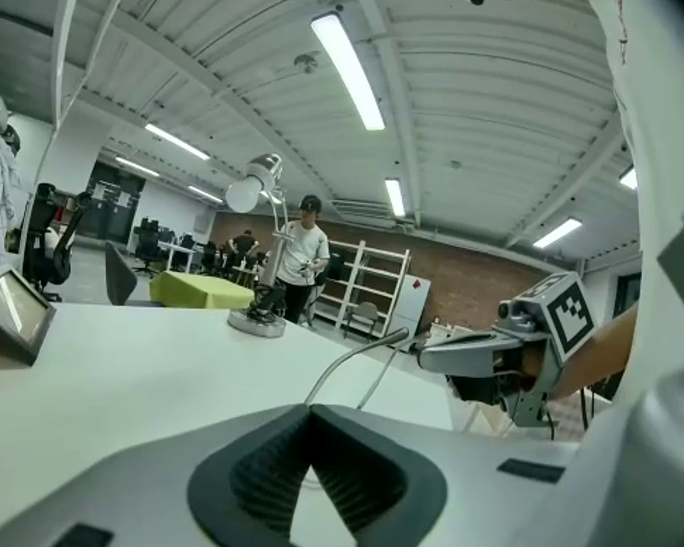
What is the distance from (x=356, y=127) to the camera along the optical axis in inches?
98.71

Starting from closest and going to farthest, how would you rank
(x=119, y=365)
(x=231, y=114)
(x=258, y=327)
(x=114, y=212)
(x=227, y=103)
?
1. (x=119, y=365)
2. (x=258, y=327)
3. (x=227, y=103)
4. (x=231, y=114)
5. (x=114, y=212)

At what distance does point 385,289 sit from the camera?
4.660m

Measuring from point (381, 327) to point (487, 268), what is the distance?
2.644 m

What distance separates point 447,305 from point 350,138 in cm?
368.3

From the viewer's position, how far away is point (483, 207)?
3.460 meters

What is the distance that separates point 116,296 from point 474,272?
5447 millimetres

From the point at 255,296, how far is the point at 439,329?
4.301m

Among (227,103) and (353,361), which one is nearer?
(353,361)

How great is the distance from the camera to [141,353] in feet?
0.649

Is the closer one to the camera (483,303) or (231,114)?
(231,114)

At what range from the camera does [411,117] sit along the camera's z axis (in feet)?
6.311

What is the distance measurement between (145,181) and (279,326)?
19.192 ft

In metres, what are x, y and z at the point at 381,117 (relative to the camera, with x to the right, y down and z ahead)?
(0.405, -1.453, 1.800)

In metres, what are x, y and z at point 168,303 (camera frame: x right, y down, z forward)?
(-1.208, 0.193, 1.183)

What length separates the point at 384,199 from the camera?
14.612ft

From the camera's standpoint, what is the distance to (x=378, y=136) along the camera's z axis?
2.581m

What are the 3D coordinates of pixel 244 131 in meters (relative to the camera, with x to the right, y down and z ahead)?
(-1.438, -2.285, 2.841)

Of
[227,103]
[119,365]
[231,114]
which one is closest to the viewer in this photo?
[119,365]

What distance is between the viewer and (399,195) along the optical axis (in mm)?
3302

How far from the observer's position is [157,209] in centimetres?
384.2

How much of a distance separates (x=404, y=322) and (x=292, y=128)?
3.894 m

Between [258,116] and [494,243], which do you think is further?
[494,243]
